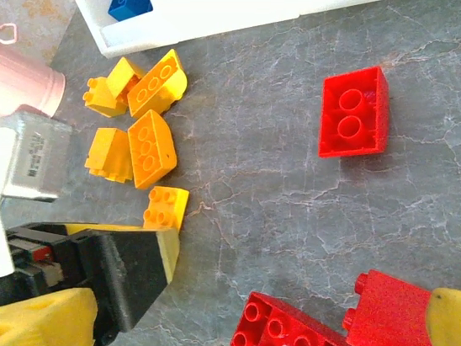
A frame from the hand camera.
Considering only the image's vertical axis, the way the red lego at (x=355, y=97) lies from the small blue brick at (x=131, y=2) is down.
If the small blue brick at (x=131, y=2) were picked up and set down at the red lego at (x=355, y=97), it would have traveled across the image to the right.
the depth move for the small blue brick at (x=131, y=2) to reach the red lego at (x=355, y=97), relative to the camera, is closer
